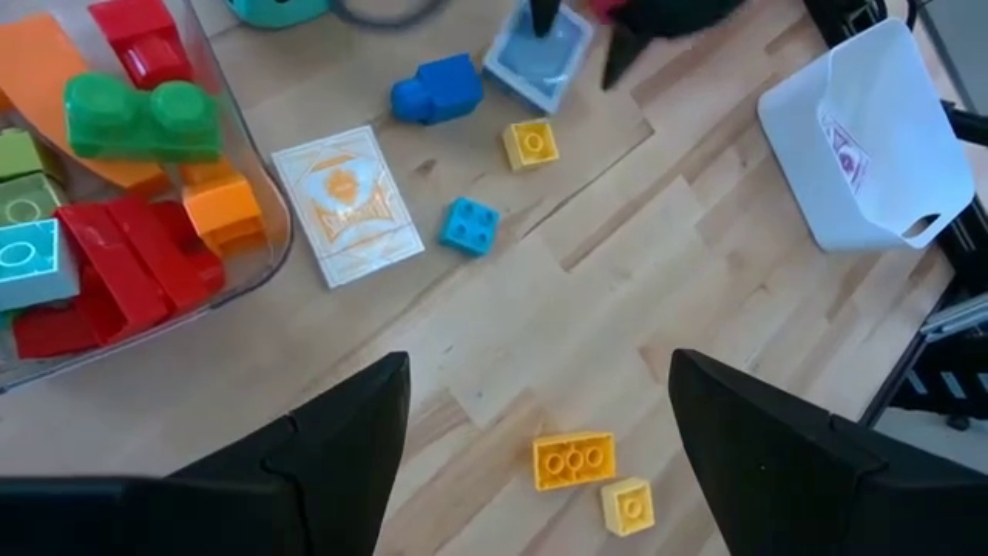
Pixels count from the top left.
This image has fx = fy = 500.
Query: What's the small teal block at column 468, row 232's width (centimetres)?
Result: 3.5 centimetres
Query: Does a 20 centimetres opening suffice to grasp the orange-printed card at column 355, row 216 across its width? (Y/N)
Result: Y
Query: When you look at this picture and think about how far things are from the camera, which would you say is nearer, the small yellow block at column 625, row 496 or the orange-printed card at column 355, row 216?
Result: the orange-printed card
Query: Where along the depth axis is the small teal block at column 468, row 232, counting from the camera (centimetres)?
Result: 34.5 centimetres
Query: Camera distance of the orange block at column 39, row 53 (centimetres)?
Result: 24.9 centimetres
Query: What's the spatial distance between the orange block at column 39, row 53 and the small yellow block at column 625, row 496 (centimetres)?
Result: 44.6 centimetres
